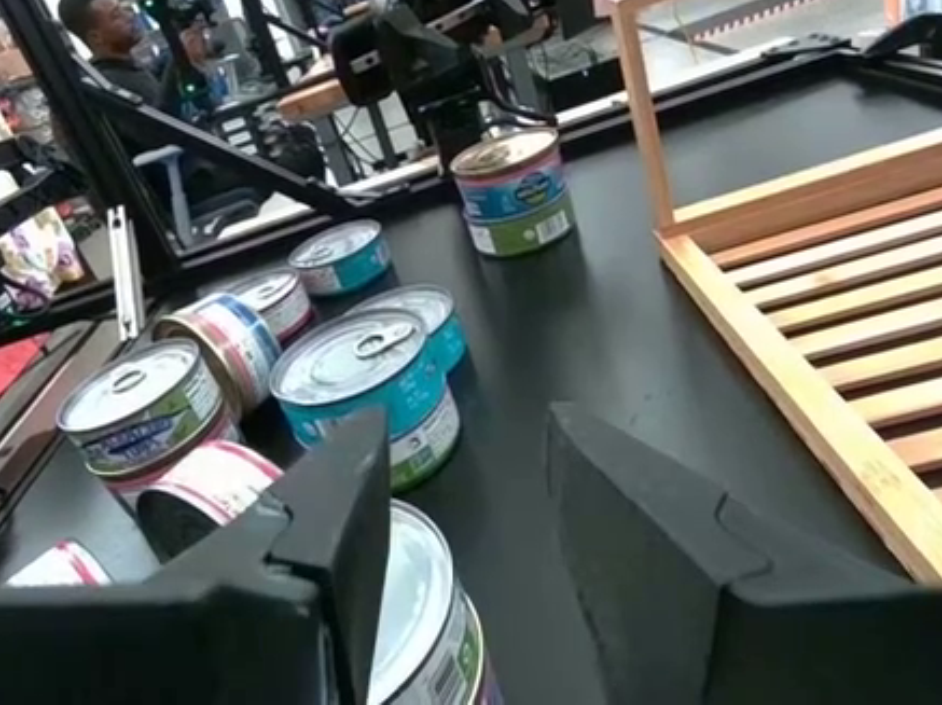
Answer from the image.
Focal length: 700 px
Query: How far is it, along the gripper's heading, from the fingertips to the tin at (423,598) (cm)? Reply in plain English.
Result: Around 6.1 centimetres forward.
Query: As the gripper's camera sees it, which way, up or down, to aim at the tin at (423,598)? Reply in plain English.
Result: Head down to aim at the tin at (423,598).
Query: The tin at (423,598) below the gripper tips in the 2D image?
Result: Yes.
